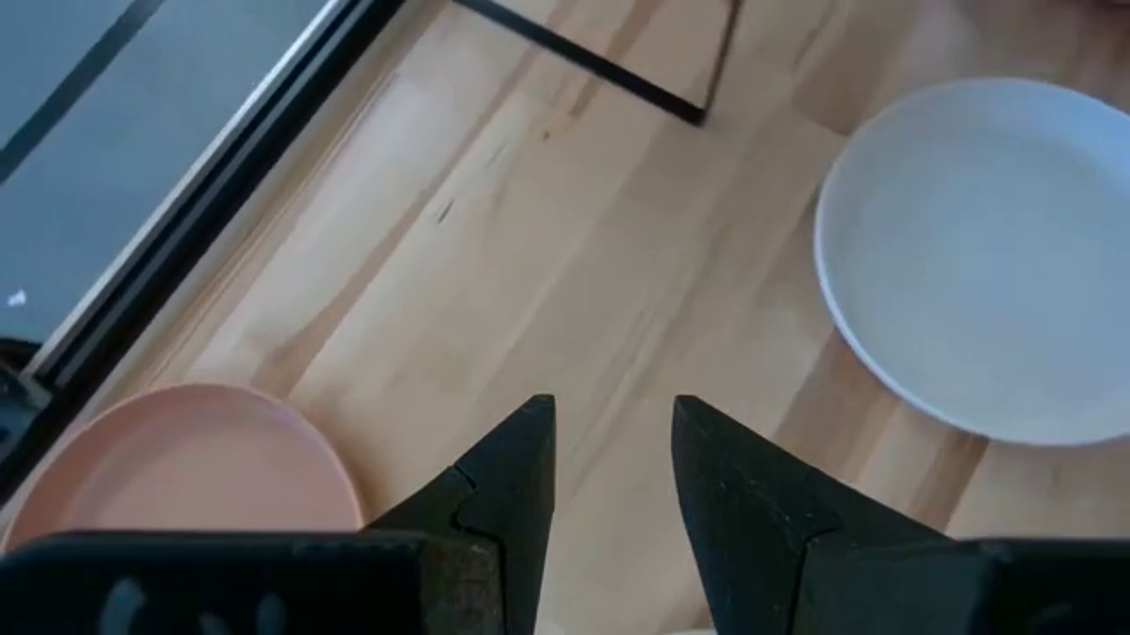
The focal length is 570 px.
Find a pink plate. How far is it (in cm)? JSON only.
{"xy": [202, 457], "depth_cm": 30.1}
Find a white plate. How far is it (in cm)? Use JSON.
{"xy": [975, 205], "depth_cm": 30.0}
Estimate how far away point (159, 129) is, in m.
1.374
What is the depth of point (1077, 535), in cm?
26.3
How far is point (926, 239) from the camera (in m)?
0.298
